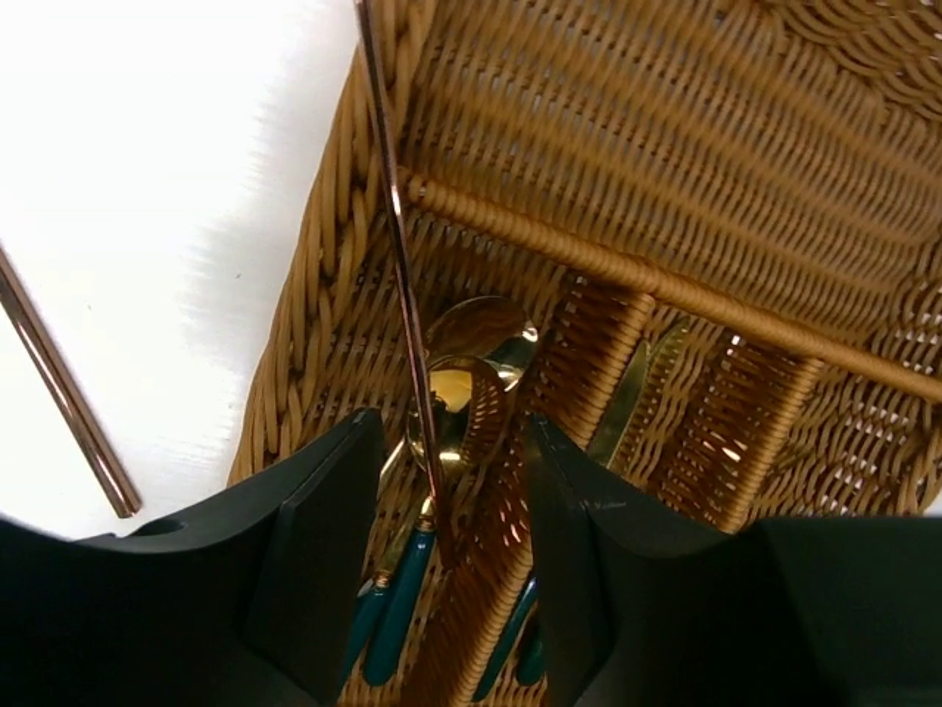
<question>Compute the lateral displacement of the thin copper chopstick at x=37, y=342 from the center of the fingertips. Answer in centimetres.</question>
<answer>left by 13.9 cm</answer>
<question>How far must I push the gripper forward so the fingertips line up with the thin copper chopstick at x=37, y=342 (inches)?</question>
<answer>1.7 in</answer>
